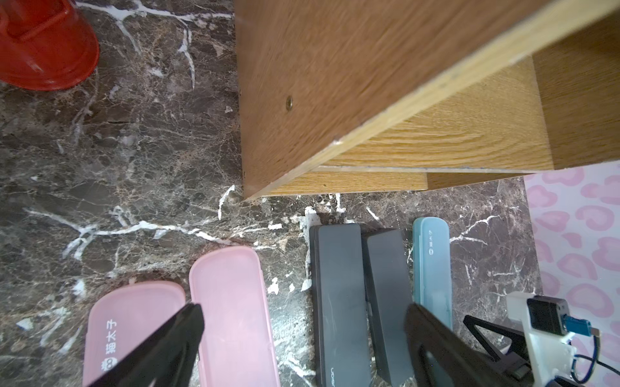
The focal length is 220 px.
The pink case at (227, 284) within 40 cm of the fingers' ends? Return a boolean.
True

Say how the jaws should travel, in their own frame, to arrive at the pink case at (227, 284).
Left 8.0 cm, down 9.7 cm and forward 10.2 cm

